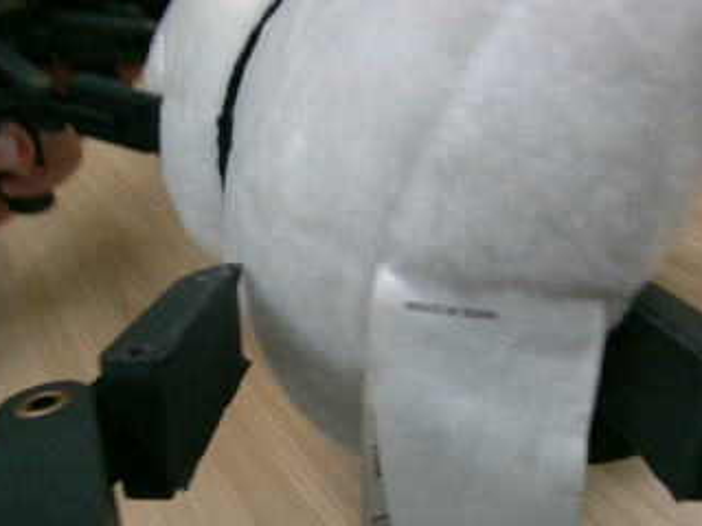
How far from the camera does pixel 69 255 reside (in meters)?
0.36

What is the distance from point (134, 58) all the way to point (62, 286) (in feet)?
0.61

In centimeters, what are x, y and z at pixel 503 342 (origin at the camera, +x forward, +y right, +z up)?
(8.0, 2.6, -1.4)

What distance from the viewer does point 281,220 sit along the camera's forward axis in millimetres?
100

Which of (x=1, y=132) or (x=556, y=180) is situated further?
(x=1, y=132)

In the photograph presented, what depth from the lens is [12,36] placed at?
21.0cm

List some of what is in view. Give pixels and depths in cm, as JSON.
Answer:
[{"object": "white label", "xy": [479, 413], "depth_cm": 8.3}]

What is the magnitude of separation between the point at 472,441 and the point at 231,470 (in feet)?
0.54

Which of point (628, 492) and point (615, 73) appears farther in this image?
point (628, 492)

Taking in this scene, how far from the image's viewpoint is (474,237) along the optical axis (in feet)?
0.25

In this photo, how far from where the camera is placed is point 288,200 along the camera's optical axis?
97 millimetres

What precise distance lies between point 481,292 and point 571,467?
34 millimetres

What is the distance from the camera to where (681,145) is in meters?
0.07

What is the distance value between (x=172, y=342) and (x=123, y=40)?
0.22 m

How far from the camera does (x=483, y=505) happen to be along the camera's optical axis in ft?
0.28

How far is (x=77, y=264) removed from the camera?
350mm

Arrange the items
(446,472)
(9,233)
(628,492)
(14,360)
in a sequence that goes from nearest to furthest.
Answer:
(446,472) → (628,492) → (14,360) → (9,233)

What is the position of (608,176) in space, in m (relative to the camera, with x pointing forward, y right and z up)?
(0.068, 0.038, 0.013)
